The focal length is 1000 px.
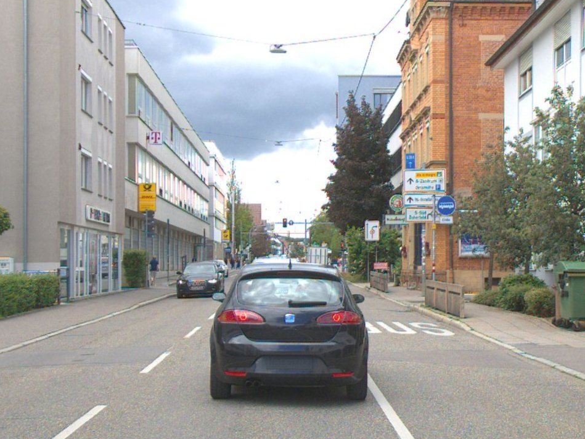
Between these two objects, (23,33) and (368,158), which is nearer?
(23,33)

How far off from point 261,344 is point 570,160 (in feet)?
47.5

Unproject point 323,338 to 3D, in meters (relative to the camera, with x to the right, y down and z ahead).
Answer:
(0.32, 1.15, 10.11)

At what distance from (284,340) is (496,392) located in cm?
300

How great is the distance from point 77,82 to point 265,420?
93.8 ft

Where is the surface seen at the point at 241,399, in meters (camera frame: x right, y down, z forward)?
(-0.54, 1.85, 10.71)

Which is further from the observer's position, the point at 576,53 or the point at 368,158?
the point at 368,158

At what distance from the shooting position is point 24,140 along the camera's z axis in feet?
109

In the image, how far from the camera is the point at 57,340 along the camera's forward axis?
2009cm

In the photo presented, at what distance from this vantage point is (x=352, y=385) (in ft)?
33.3

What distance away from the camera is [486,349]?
17458 millimetres

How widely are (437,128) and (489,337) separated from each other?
73.6 feet

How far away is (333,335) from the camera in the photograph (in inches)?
398

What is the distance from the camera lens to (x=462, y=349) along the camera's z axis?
17.3m

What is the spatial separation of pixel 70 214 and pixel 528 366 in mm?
22805

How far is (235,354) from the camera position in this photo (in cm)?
1006

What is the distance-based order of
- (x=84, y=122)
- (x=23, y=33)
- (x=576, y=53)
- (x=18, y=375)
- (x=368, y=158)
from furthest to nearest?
(x=368, y=158) > (x=84, y=122) > (x=23, y=33) > (x=576, y=53) > (x=18, y=375)

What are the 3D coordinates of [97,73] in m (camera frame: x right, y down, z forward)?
(-7.68, -5.47, 39.64)

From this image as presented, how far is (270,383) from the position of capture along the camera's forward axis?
1003cm

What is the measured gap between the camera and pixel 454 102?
41.7 m

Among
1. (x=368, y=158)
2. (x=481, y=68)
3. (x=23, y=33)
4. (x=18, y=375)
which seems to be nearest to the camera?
(x=18, y=375)

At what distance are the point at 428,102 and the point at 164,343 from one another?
27142mm

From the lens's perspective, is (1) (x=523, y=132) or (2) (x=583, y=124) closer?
(2) (x=583, y=124)
